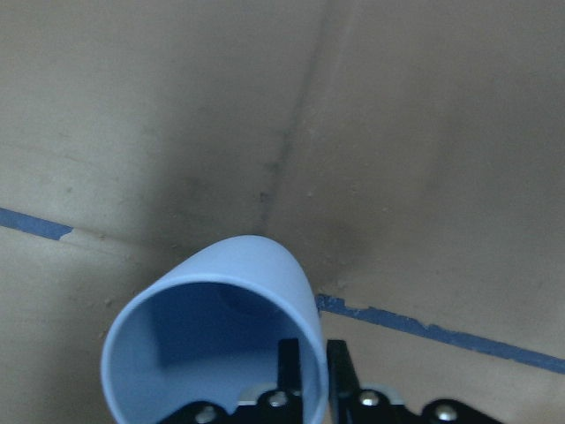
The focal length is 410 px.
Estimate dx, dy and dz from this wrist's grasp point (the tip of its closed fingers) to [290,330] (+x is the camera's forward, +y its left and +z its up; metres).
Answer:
(0.064, 0.009, -0.007)

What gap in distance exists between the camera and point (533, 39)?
23.4 cm

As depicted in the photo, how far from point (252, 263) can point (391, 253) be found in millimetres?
116

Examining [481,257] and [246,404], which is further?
[481,257]

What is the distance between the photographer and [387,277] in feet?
0.82

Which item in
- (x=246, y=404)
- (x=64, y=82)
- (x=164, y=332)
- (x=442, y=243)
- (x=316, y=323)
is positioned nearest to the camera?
(x=246, y=404)

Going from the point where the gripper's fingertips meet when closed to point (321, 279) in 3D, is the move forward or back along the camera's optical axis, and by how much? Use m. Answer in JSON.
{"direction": "forward", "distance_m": 0.089}

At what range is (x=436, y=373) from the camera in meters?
0.26

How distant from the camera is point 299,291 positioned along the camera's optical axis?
0.17m

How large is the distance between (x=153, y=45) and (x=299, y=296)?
158 millimetres

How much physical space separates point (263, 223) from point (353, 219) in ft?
0.18

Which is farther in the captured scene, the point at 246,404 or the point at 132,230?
the point at 132,230

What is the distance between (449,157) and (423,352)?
0.407 feet

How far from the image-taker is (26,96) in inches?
8.74

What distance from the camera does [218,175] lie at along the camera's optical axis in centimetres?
23.5

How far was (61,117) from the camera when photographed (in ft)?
0.74

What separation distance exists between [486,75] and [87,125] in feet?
0.75

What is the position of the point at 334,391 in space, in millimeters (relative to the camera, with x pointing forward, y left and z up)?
(129, -15, -57)

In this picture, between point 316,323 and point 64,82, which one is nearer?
point 316,323

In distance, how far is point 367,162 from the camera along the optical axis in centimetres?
23.9

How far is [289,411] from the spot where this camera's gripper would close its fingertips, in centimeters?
5.4

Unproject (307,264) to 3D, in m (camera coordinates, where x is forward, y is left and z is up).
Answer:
(0.247, -0.013, -0.032)

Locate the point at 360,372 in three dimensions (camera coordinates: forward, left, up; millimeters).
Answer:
(260, -47, -103)

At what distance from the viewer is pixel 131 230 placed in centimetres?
23.7

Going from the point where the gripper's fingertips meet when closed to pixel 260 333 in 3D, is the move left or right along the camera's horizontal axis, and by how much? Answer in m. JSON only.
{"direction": "left", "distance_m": 0.026}

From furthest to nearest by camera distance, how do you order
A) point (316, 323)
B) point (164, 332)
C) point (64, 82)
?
1. point (64, 82)
2. point (164, 332)
3. point (316, 323)

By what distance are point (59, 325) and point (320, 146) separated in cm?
18.8
